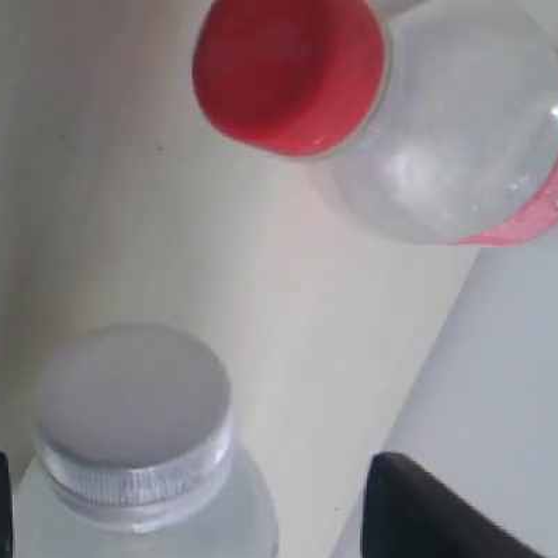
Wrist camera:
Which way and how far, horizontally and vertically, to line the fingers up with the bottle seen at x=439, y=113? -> Slide 5.3cm right and 6.1cm up.
